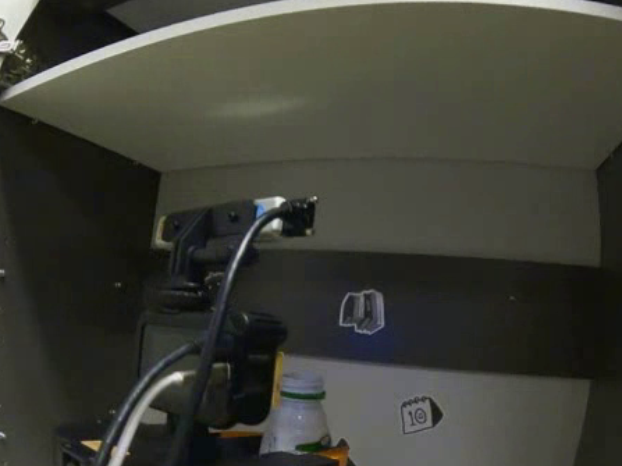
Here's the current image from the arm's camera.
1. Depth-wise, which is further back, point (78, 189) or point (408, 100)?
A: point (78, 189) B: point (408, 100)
A
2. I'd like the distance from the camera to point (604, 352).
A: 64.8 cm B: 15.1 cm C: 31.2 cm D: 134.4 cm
C
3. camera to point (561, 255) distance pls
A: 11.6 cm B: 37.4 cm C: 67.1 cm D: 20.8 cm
B
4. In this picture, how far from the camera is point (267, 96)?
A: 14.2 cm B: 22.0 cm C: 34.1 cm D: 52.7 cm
C
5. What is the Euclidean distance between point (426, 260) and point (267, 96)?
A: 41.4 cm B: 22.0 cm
B
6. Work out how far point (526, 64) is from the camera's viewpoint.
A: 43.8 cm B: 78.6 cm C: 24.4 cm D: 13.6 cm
C
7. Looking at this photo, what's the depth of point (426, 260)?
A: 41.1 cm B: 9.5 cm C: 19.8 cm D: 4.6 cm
A
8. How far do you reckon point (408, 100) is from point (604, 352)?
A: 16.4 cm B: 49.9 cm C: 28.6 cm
C
